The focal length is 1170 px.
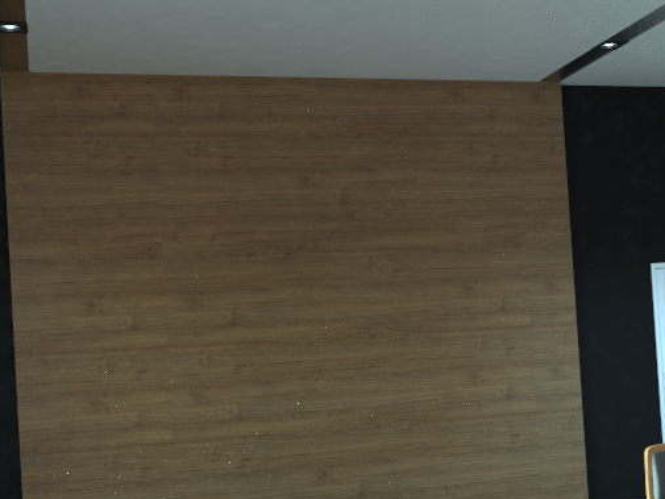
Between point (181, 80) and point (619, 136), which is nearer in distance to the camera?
point (181, 80)

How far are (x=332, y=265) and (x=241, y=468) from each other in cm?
171

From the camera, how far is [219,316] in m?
8.92

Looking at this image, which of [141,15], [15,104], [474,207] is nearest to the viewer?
[141,15]

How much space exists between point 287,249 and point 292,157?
0.72 metres

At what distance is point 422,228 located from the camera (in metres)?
9.37

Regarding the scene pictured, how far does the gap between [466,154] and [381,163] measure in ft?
2.41

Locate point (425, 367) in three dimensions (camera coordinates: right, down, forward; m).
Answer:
(0.75, 0.95, 9.25)

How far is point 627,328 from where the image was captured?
32.2 ft

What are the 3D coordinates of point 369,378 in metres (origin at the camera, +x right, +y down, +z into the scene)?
(0.29, 1.01, 9.13)

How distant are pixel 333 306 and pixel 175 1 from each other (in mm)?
2826

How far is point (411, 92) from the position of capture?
9.48 metres

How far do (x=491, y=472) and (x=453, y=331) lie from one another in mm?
1186

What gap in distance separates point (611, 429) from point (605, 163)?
2281 millimetres

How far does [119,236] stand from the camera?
347 inches

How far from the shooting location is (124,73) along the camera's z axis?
8.93 meters

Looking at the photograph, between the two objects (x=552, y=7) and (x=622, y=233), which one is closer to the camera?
(x=552, y=7)

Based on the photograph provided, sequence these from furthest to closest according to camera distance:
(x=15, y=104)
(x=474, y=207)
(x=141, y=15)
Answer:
(x=474, y=207), (x=15, y=104), (x=141, y=15)

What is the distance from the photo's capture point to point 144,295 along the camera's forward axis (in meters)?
8.81

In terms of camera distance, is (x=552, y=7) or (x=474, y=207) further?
(x=474, y=207)

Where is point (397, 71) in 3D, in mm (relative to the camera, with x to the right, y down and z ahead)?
(511, -1386, 9227)

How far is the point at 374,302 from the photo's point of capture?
30.2ft

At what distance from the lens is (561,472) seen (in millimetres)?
9420
